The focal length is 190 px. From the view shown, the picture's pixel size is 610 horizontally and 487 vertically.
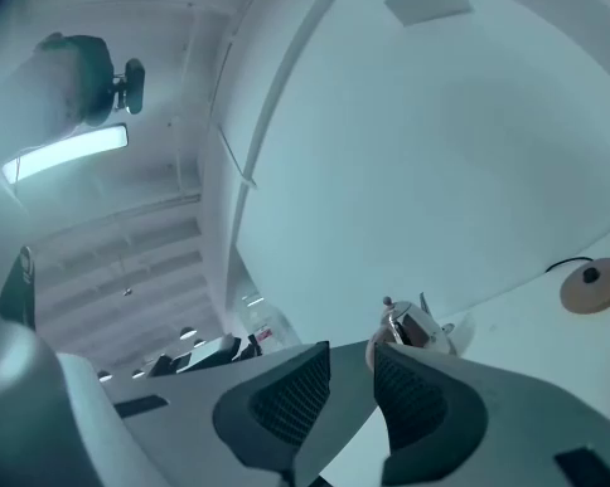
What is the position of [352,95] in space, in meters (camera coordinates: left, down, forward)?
(-0.155, -0.567, 0.601)

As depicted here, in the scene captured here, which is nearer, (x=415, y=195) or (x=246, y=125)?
(x=415, y=195)

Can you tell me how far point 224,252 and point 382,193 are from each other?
7.323ft

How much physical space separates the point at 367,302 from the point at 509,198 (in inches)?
27.41

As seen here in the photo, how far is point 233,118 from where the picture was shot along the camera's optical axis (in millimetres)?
1318

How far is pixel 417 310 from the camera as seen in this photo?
39.0 centimetres

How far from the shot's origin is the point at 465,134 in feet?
1.16

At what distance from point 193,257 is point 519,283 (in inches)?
196.02

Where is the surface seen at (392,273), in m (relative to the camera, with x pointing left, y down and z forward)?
(-0.335, 0.119, 0.676)

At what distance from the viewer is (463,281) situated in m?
0.46

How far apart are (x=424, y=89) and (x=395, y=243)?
0.52 m

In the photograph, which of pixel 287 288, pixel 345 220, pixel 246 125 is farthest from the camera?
pixel 287 288

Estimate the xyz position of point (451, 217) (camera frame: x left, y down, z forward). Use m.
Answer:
(-0.425, -0.081, 0.451)

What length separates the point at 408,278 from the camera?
62.2 centimetres

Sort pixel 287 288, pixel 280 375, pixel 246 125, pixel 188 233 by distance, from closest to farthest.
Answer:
1. pixel 280 375
2. pixel 246 125
3. pixel 287 288
4. pixel 188 233

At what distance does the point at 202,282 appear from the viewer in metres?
4.69

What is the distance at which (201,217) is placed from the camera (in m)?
3.19

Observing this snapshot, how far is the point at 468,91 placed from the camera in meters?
0.31

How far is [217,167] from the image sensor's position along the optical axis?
6.067ft

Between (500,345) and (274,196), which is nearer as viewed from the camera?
(500,345)

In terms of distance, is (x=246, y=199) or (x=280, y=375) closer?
(x=280, y=375)

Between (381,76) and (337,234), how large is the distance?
0.66 meters

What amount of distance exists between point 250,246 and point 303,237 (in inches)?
34.71
